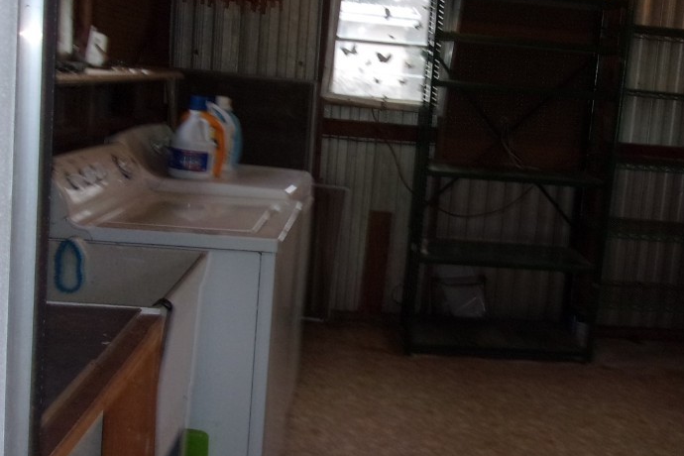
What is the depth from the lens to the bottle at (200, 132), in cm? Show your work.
Edge pixels: (197, 96), (197, 179)
Actual size across the view: about 29.6 cm
Apparent size = 179 - 96 = 83 px
Focal length: about 790 px
Distance = focal length * actual size / apparent size = 790 * 29.6 / 83 = 281.7 cm
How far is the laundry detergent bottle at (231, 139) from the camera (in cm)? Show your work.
Edge pixels: (217, 96), (236, 168)
Actual size across the view: about 28.3 cm
Apparent size = sqrt((236 - 217)^2 + (168 - 96)^2) = 74 px
Distance = focal length * actual size / apparent size = 790 * 28.3 / 74 = 302.1 cm
